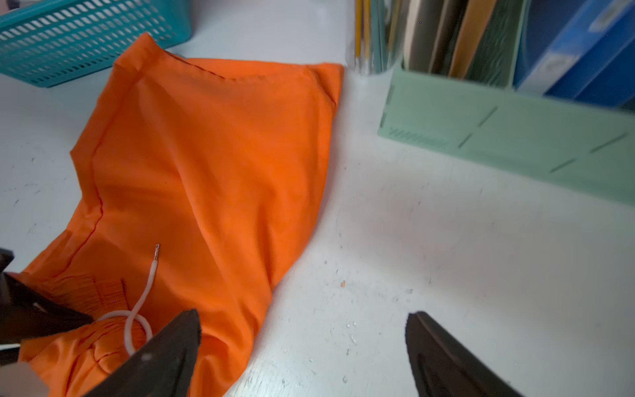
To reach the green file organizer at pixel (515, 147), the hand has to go right.
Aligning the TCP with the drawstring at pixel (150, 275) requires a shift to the left.
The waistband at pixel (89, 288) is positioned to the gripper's left.
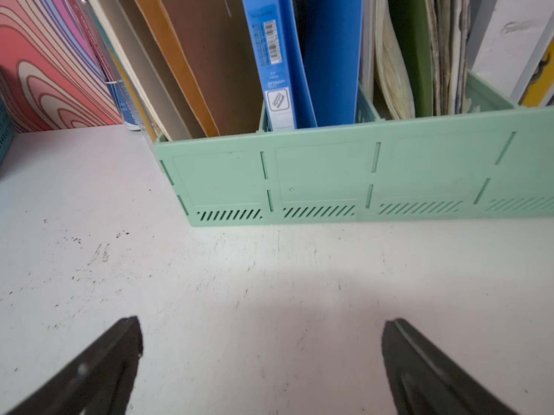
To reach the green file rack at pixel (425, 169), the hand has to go right.
